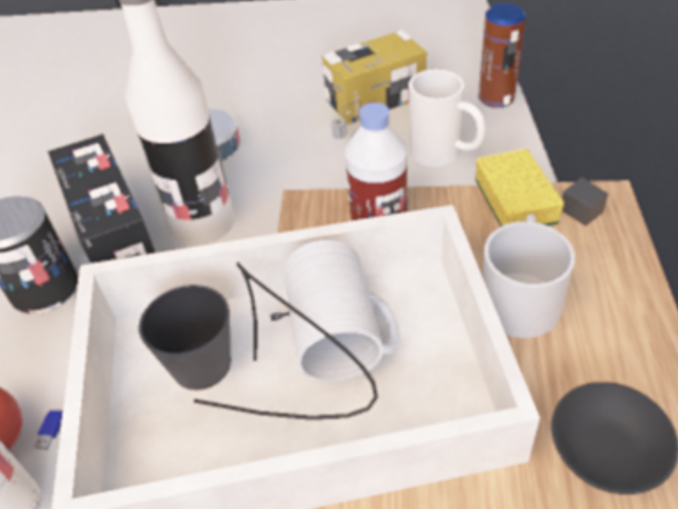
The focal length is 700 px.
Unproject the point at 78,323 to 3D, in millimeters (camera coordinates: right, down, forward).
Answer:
(-237, 63, 667)

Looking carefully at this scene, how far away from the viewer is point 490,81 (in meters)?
0.948

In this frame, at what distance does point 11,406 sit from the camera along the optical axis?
2.125 ft

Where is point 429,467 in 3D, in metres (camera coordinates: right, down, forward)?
(0.077, 0.179, 0.589)

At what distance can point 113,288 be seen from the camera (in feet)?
2.390

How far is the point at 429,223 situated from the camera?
734mm

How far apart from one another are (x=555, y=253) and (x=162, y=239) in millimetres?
450

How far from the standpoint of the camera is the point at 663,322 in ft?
2.316

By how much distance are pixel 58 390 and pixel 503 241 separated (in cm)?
46.6

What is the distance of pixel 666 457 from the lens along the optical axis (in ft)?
1.920

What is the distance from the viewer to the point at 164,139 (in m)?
0.724

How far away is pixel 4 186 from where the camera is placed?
3.058 ft

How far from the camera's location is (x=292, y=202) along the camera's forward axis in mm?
871

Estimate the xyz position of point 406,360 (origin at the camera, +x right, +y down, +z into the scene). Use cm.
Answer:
(6.8, 10.5, 69.6)

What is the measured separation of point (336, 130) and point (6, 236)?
424 mm
